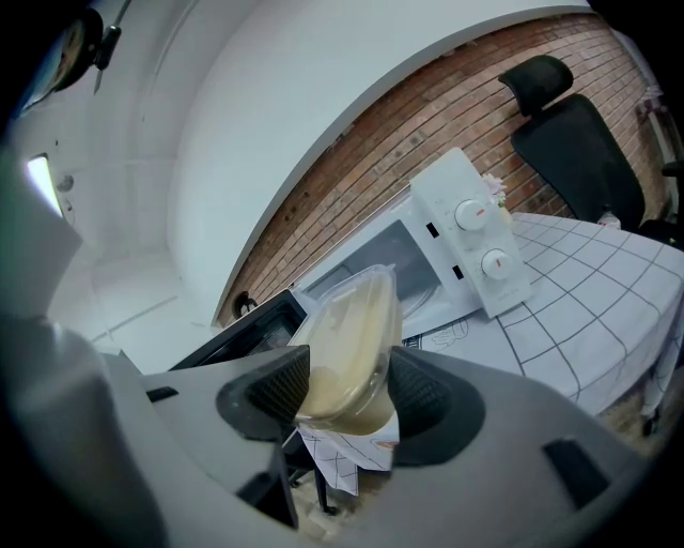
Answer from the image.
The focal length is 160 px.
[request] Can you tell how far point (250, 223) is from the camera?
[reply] 83.5 cm
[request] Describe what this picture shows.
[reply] A gripper holds a clear plastic container in front of a white microwave on a table with a white checked cloth, with a brick wall and a black chair behind.
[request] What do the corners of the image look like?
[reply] Dark and rounded off
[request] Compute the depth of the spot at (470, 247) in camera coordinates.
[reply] 18.2 cm
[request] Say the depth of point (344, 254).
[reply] 30.0 cm
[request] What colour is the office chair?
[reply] Black
